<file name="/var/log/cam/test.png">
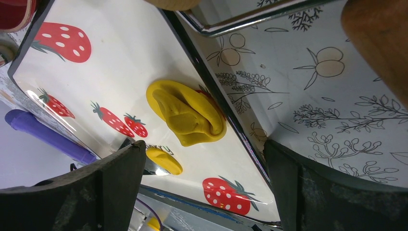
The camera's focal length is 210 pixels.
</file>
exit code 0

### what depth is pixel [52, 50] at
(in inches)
7.7

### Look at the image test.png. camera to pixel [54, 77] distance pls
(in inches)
9.8

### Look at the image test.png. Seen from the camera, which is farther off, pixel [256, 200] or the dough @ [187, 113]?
pixel [256, 200]

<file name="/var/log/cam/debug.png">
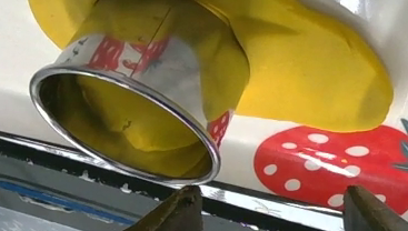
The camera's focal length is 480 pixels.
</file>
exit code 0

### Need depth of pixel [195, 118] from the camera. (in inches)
5.2

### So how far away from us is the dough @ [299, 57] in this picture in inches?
5.7

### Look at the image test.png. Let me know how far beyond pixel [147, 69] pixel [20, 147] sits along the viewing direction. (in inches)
21.5

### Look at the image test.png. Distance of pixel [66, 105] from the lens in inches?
12.2

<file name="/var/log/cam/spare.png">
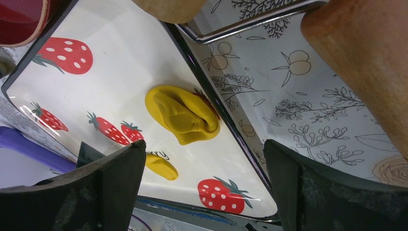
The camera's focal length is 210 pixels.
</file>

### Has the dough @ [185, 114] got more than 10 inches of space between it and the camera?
No

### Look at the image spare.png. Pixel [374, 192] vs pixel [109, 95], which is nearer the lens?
pixel [374, 192]

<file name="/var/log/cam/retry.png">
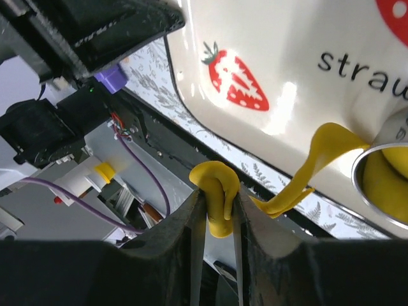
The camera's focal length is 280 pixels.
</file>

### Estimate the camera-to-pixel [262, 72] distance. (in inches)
7.5

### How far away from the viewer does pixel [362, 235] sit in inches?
9.2

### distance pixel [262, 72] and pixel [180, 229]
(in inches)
5.6

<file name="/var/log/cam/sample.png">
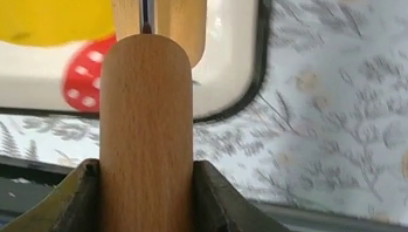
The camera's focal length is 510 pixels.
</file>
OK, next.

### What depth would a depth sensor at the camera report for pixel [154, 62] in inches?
5.7

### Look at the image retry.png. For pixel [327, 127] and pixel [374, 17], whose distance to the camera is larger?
pixel [327, 127]

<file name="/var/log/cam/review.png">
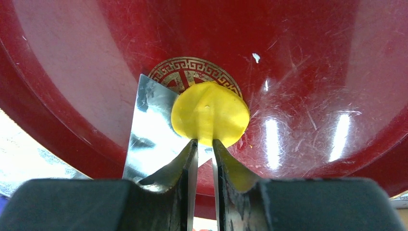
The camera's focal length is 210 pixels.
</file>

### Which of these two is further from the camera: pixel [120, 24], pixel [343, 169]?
pixel [343, 169]

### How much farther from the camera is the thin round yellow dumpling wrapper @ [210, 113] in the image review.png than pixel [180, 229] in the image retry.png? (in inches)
1.9

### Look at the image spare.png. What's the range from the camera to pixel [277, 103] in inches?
5.3

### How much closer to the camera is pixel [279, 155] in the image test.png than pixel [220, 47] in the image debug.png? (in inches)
1.0

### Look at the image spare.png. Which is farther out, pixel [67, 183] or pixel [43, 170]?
pixel [43, 170]

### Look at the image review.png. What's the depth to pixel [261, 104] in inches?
5.4

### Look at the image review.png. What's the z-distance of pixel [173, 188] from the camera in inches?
2.5

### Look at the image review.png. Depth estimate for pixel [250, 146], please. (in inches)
6.7

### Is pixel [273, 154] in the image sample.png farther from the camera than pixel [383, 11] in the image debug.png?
Yes

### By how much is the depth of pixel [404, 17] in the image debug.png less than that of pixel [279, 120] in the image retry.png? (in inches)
3.4

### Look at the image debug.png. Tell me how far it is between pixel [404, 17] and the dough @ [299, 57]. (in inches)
1.3

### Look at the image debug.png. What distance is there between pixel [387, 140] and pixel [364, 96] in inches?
1.4

